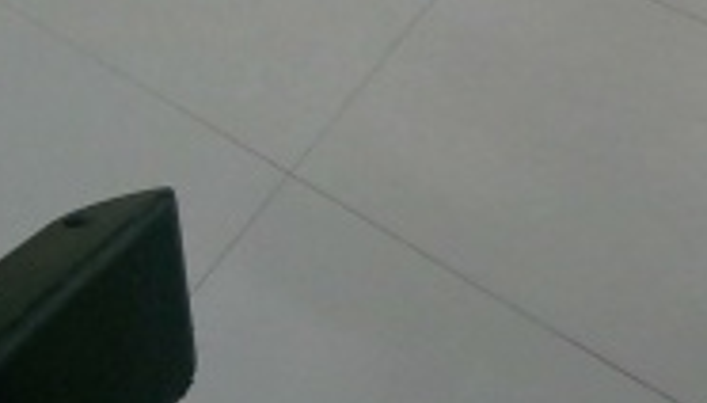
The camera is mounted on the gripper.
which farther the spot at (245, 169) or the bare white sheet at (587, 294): spot at (245, 169)
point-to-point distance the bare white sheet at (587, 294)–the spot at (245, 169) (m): 0.09
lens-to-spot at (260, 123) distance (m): 0.22
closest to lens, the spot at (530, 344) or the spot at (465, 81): spot at (530, 344)
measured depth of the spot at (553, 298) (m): 0.19
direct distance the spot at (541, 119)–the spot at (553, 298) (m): 0.05
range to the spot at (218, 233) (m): 0.21
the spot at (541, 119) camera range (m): 0.21
